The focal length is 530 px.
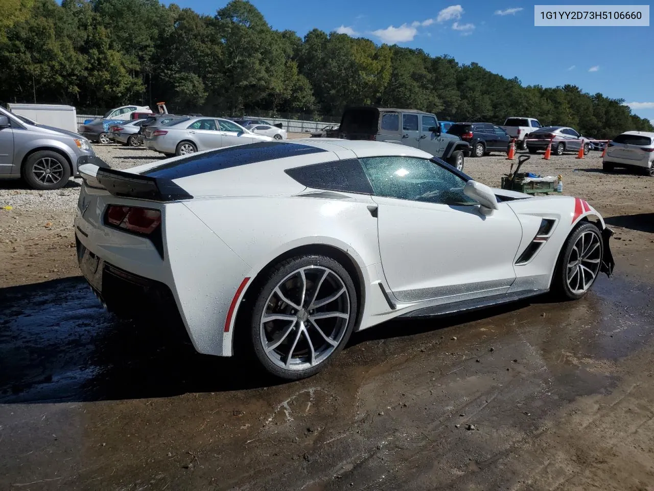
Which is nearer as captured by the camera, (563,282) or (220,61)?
(563,282)

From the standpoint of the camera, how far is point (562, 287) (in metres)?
4.71

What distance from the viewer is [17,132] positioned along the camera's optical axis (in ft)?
29.6

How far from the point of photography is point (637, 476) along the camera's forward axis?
245 cm

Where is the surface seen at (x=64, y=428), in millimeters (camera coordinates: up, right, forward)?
(-897, -1289, 2609)

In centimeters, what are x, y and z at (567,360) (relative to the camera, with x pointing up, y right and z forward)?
(-80, 166, 367)

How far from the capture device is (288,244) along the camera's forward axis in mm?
2922

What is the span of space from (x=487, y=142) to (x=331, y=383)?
939 inches

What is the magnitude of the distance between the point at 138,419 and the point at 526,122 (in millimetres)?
32290

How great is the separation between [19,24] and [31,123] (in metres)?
52.2

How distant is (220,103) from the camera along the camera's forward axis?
64500 mm

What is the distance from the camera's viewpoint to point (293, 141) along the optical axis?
3.98m

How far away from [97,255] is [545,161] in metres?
23.3

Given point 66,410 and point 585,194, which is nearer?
point 66,410

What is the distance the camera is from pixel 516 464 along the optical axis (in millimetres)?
2492

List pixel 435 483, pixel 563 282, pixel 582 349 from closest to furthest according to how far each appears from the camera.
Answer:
1. pixel 435 483
2. pixel 582 349
3. pixel 563 282

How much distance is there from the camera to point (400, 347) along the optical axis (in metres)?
3.76

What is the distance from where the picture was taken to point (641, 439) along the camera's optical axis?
2750mm

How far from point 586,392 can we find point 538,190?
6220 mm

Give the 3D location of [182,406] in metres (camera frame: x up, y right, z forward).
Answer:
(-0.87, -0.78, 2.86)

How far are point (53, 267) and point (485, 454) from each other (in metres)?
4.36

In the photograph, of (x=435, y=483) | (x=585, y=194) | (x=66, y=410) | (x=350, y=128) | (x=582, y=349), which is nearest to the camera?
(x=435, y=483)
